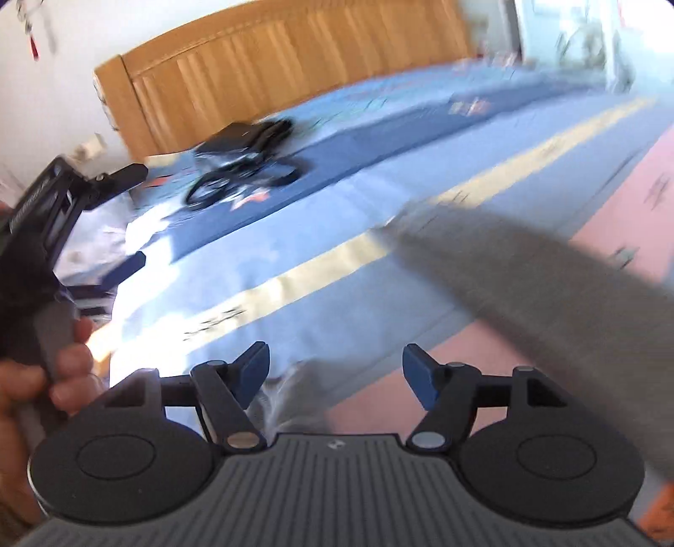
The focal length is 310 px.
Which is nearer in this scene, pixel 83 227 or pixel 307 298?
pixel 307 298

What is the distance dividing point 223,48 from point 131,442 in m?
1.309

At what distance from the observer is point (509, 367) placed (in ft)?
0.733

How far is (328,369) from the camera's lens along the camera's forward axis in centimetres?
27.6

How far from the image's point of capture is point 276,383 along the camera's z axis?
274 millimetres

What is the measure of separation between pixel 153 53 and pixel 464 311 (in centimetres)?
128.7

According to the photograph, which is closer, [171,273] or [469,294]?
[469,294]

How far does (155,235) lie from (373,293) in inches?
21.33

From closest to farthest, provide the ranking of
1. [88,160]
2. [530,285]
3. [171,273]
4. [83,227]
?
1. [530,285]
2. [171,273]
3. [83,227]
4. [88,160]

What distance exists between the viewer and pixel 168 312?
40.1 cm

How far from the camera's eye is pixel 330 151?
672 mm

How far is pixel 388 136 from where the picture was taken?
0.669 m

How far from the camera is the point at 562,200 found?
0.355 meters

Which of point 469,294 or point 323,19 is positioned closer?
point 469,294

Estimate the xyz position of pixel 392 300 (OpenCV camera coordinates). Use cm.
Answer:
(5.5, 2.6, 31.7)

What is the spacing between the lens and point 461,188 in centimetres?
44.1

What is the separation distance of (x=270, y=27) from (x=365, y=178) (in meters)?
0.966

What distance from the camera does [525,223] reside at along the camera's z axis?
325 mm

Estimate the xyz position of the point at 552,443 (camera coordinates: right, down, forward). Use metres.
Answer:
(0.046, 0.036, 0.049)

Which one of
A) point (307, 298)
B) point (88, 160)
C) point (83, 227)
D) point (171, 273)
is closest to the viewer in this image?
point (307, 298)

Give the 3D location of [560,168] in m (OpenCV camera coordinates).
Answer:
(0.379, -0.181, 0.415)

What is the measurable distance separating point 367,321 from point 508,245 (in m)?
0.179

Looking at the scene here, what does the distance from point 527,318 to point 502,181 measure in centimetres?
27.7
